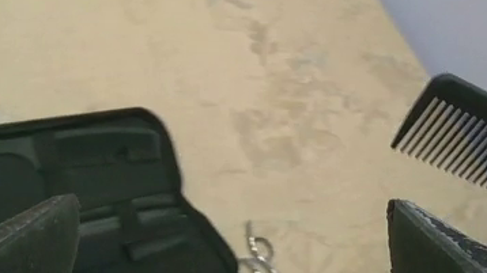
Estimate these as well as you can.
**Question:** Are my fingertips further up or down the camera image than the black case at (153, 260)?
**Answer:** up

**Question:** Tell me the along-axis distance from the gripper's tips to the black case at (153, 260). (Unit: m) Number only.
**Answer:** 0.12

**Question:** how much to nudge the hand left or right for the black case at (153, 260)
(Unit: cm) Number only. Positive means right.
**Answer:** -8

